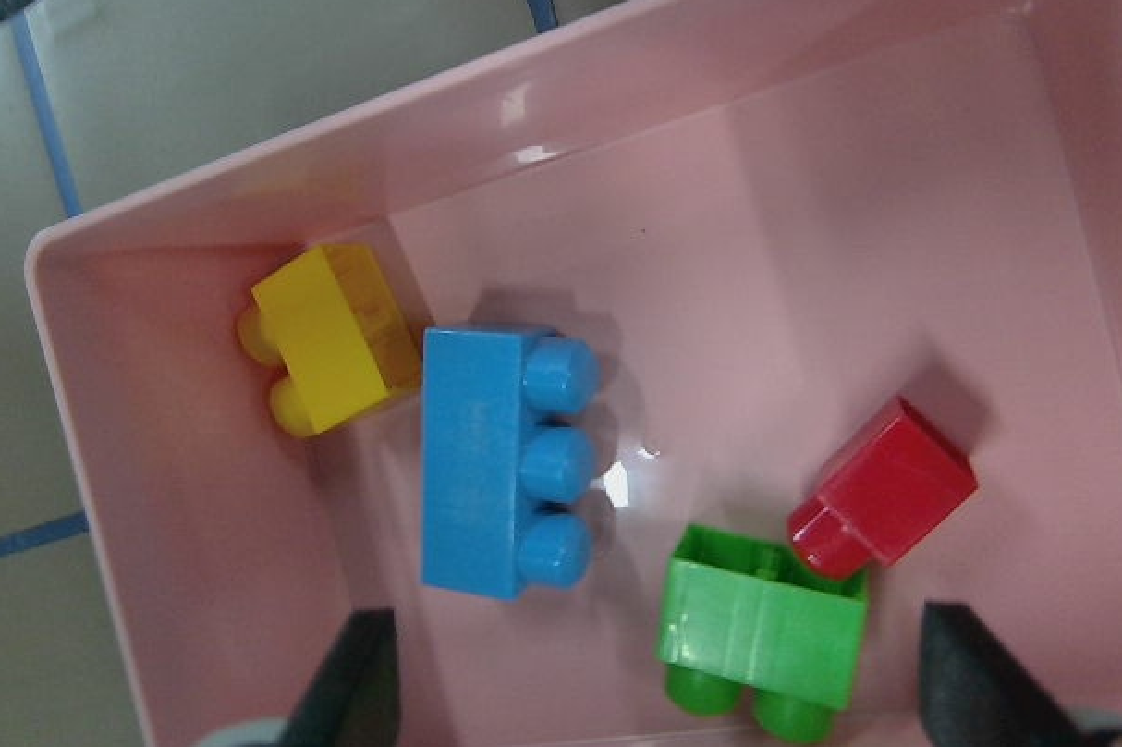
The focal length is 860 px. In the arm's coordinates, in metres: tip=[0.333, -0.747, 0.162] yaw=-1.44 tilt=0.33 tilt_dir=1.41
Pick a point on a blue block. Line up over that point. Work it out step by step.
Blue block: pixel (505, 466)
Going straight down, the gripper lands at: (760, 466)
Offset right in the picture ~ -0.082 m
Offset up in the picture ~ 0.004 m
Picture right, in the arm's axes = (cos(yaw), sin(yaw)) = (cos(-1.44), sin(-1.44)) = (0.130, -0.991)
Picture up, in the arm's axes = (-sin(yaw), cos(yaw)) = (0.991, 0.130)
Move = offset right * picture right + offset up * picture up = -0.082 * (0.130, -0.991) + 0.004 * (0.991, 0.130) = (-0.007, 0.082) m
Target = tip + move = (0.333, -0.747) + (-0.007, 0.082) = (0.326, -0.665) m
Length of the move = sqrt((-0.007)**2 + 0.082**2) = 0.082 m
Already lined up (within 0.02 m)? 0.082 >= 0.02, so no
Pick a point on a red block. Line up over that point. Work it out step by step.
Red block: pixel (895, 479)
Going straight down, the gripper lands at: (760, 466)
Offset right in the picture ~ 0.045 m
Offset up in the picture ~ 0.004 m
Picture right, in the arm's axes = (cos(yaw), sin(yaw)) = (cos(-1.44), sin(-1.44)) = (0.130, -0.991)
Picture up, in the arm's axes = (-sin(yaw), cos(yaw)) = (0.991, 0.130)
Move = offset right * picture right + offset up * picture up = 0.045 * (0.130, -0.991) + 0.004 * (0.991, 0.130) = (0.010, -0.044) m
Target = tip + move = (0.333, -0.747) + (0.010, -0.044) = (0.343, -0.791) m
Length of the move = sqrt(0.010**2 + (-0.044)**2) = 0.045 m
Already lined up (within 0.02 m)? 0.045 >= 0.02, so no
